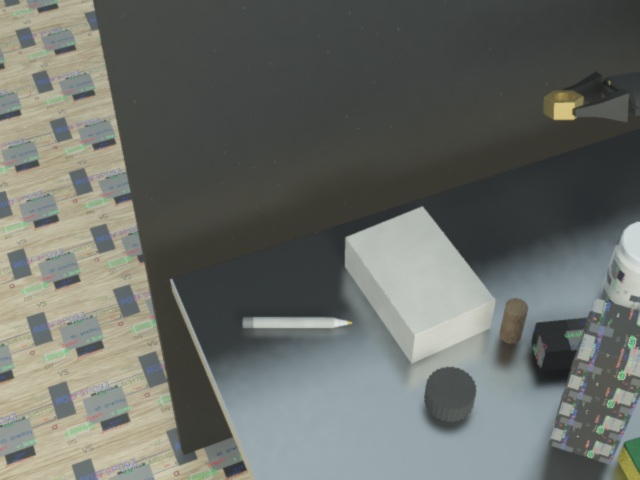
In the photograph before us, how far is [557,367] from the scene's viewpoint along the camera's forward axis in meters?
1.330

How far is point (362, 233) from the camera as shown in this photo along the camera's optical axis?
1394mm

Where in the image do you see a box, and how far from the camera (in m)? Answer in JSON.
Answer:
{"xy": [601, 384], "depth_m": 1.145}

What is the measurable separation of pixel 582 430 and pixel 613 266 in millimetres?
234

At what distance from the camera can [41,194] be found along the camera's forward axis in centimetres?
240.1

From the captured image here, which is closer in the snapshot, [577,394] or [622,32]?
[577,394]

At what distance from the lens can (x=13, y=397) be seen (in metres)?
2.067

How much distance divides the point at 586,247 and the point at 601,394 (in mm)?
344

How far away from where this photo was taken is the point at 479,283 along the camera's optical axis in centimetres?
134.3

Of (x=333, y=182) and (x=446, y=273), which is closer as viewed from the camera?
(x=446, y=273)

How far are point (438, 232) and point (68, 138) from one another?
135.7 centimetres

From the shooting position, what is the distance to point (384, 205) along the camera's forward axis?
5.516 ft

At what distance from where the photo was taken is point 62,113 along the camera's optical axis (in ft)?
8.421

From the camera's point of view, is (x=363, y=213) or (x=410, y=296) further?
(x=363, y=213)

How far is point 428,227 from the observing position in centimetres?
140.1

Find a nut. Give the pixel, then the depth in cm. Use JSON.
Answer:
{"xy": [561, 104], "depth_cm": 122.8}

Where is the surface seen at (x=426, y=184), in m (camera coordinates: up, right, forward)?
(0.086, 0.165, 1.685)

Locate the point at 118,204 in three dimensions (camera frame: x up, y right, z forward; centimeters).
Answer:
(7.8, -44.3, 238.2)

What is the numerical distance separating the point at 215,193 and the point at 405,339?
360 millimetres
